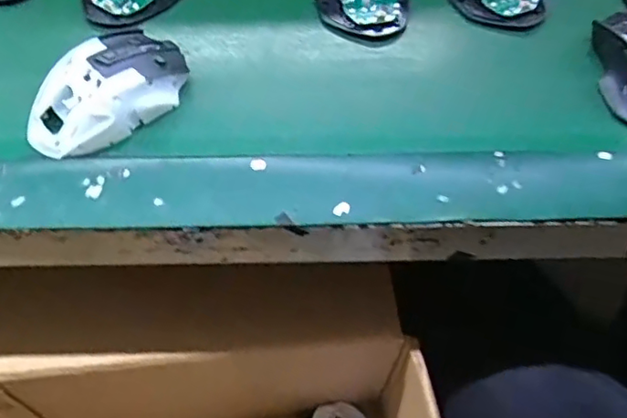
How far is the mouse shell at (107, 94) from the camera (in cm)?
40.4
